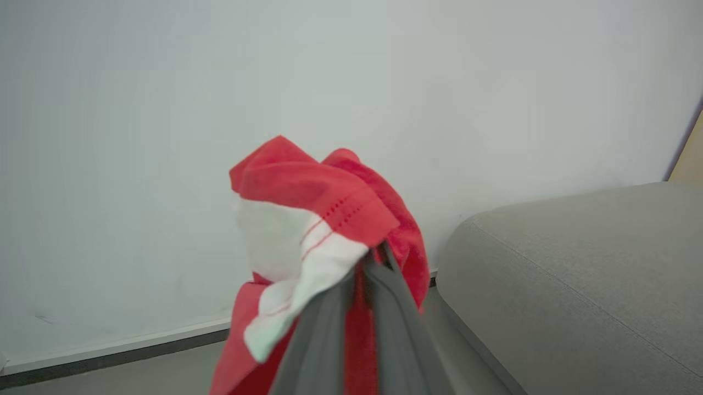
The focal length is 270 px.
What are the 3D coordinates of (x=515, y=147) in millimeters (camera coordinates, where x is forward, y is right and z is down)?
(786, 487, -186)

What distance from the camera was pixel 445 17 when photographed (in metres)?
0.56

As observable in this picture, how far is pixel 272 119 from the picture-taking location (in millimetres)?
521

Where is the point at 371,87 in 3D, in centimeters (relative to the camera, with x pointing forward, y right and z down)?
(56.6, 4.3, -26.0)

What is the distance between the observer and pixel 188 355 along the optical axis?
0.64m

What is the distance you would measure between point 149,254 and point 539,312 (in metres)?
0.75

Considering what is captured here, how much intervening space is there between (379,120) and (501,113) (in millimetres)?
369

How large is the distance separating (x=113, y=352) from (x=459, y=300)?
0.81 meters

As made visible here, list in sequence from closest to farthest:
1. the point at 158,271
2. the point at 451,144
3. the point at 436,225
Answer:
the point at 158,271, the point at 451,144, the point at 436,225

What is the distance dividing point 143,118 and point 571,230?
2.754 ft

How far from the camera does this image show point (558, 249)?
49.9 cm

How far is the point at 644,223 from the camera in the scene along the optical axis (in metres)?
0.54

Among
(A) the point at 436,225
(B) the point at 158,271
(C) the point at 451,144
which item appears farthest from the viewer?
(A) the point at 436,225

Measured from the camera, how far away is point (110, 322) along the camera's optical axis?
56.4cm

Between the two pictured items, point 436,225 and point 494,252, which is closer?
point 494,252

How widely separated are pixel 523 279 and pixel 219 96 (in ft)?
2.14

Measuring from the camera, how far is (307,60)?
50.1cm

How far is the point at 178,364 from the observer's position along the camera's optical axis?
0.62m

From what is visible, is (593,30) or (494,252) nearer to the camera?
(494,252)

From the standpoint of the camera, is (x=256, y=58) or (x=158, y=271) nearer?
(x=256, y=58)

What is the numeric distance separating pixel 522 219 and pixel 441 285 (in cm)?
25.5

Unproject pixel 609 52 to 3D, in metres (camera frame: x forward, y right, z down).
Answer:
(0.759, 0.777, -0.476)

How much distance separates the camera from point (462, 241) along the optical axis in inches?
25.36
